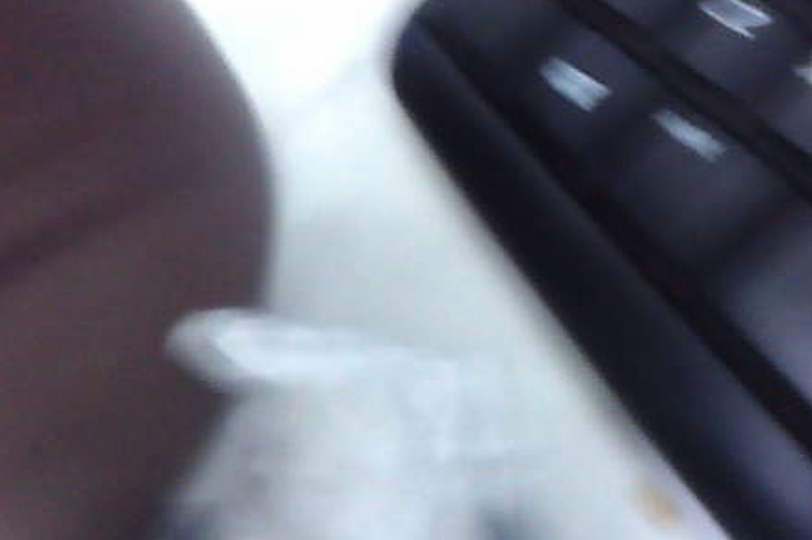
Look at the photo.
Along the gripper's pointing direction, how far is the fingertip plane from the keyboard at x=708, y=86? Measure in meters. Tell me briefly.
About 0.051m, forward only.
Which one, up or down in the camera frame, makes the tool point straight at the keyboard? Tell me briefly.
Up, in its own frame.
The keyboard sideways from the fingers: how far? Measure in meters. Tell me briefly.
Should be 0.049m right.
